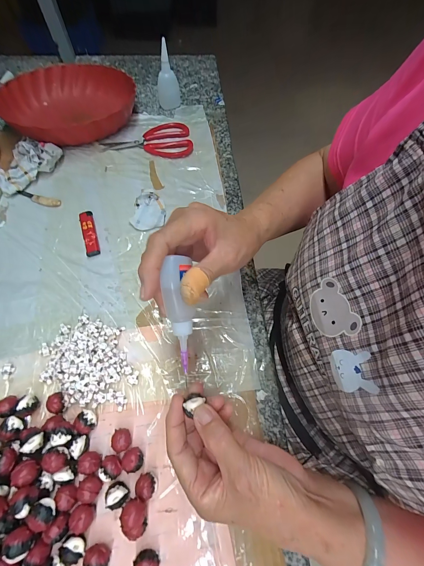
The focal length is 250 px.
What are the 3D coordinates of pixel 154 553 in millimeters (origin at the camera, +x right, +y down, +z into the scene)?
(-48, 226, 209)

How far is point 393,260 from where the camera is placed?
0.185 metres

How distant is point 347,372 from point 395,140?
19.3 cm

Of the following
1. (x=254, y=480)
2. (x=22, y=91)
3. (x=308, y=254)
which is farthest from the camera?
(x=22, y=91)

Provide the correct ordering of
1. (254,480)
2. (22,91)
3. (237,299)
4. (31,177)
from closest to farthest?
(254,480) → (237,299) → (31,177) → (22,91)

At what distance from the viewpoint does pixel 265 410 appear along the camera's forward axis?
0.274 m

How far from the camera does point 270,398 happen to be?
0.280 meters

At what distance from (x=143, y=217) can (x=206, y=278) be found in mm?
220

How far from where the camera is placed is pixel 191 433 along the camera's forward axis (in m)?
0.224

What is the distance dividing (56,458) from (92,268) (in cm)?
21.6

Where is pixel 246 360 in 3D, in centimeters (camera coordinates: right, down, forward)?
(4.1, 9.1, 29.3)

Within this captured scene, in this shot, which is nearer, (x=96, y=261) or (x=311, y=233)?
(x=311, y=233)

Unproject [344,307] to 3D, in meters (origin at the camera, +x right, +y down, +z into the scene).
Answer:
(0.112, 0.021, 0.210)

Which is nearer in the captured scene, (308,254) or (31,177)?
(308,254)

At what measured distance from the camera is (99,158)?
0.449m

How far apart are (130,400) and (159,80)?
1.922 ft

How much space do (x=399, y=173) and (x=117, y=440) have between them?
1.088 feet

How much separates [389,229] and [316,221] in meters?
0.080

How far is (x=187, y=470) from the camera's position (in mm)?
195

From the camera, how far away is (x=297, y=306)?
0.260 meters

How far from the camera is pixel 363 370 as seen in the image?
0.190m

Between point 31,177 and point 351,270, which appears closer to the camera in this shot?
point 351,270

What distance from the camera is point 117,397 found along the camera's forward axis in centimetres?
26.4
